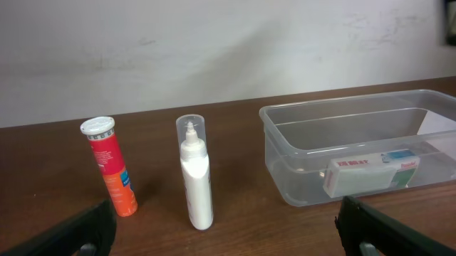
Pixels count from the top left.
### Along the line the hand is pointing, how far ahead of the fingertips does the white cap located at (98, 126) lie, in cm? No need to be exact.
Approx. 15 cm

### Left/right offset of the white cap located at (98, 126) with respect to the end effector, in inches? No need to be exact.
Left by 6 in

